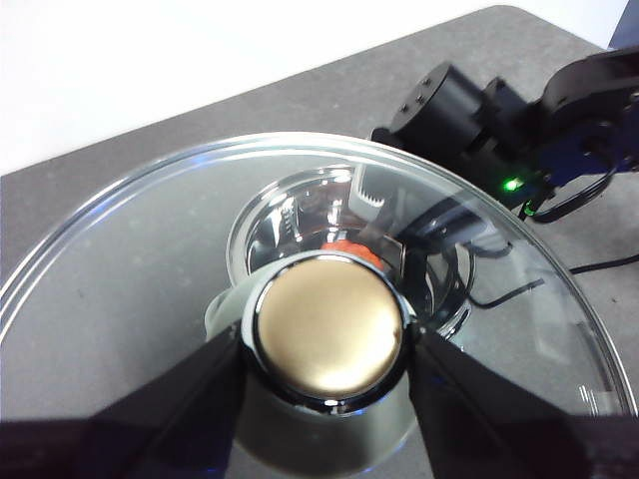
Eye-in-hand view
For the spot at pixel [26, 402] versus the spot at pixel [260, 275], closer to the camera is the spot at pixel [260, 275].
The depth of the spot at pixel [505, 450] is 2.8 inches.
Of the spot at pixel [166, 176] and the spot at pixel [116, 174], the lower depth value goes to the spot at pixel [166, 176].
Relative to the camera, the spot at pixel [482, 229] sits at a depth of 8.6 inches.
Looking through the camera, the spot at pixel [147, 318] is about 20.0 inches away.
The vector from the spot at pixel [26, 402] to the spot at pixel [505, 450] has a length of 22.0 inches.
From the spot at pixel [482, 229] to the spot at pixel [260, 275] it is 5.0 inches.
